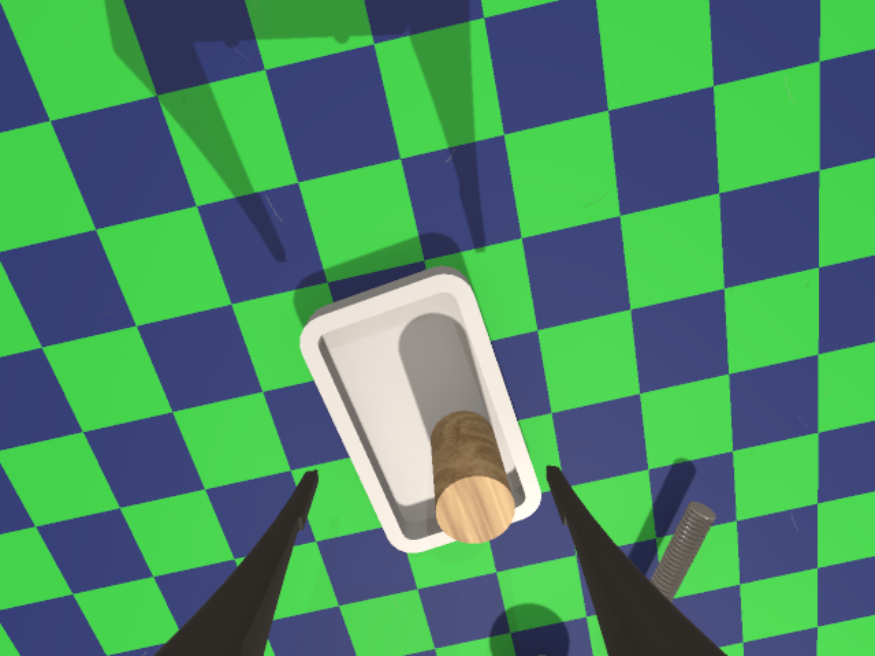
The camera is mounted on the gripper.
teleop check: sideways distance from claw to the bolt? Round it.
Right 11 centimetres

If the end effector travels 8 centimetres straight along where it's pointed, does it stop short of the tray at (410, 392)? Yes or no?
No

Is the fingertip distance to the spot at (744, 504) shorter than 30 centimetres? Yes or no?
Yes

What's the approach-axis offset to the bolt from the fingertips? Round it.
5 centimetres

How far forward, along the gripper's axis, is the spot at (360, 186) from the tips of the jaws? Round it.
6 centimetres

